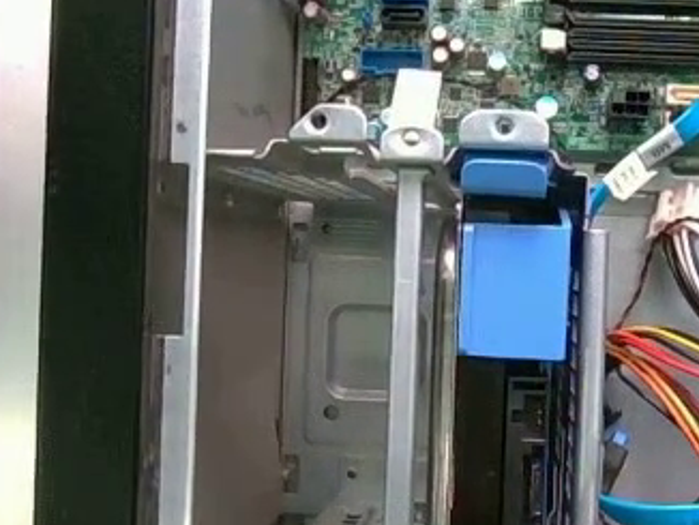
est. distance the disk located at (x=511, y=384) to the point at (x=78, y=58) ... 10.0 centimeters
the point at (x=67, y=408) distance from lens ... 16.0 centimeters
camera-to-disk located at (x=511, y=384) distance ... 16.5 centimeters
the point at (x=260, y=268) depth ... 28.9 centimeters
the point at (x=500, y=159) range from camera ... 16.0 centimeters
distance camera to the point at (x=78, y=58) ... 15.9 centimeters
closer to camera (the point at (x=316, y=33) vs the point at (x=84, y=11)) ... the point at (x=84, y=11)
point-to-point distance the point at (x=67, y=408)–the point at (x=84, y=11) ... 7.1 centimeters
